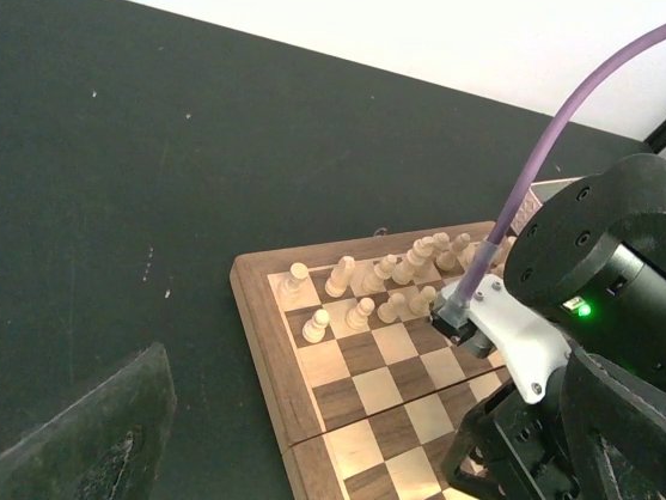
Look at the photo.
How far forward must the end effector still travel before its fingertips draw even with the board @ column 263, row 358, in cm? 17 centimeters ahead.
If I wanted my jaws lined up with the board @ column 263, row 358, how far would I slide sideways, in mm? For the board @ column 263, row 358: 73 millimeters left.
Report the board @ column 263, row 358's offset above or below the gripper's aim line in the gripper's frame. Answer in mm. You'd move 153 millimeters down.
